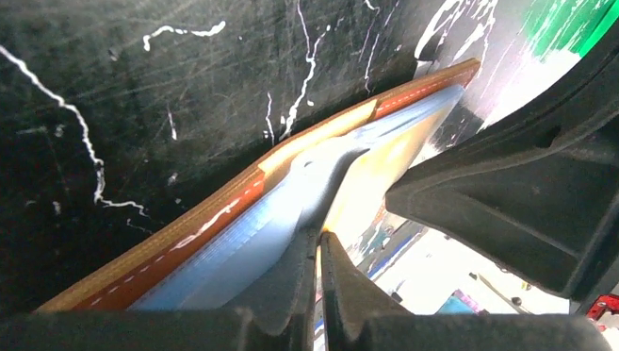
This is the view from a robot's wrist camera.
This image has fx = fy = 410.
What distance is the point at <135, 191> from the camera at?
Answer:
Approximately 0.073 metres.
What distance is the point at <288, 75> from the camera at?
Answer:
0.083 metres from the camera.
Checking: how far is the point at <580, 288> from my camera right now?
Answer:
It's roughly 0.136 metres from the lens.
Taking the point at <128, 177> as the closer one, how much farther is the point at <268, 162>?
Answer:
The point at <268, 162> is 0.025 metres farther back.
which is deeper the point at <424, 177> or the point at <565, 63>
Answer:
The point at <565, 63>.
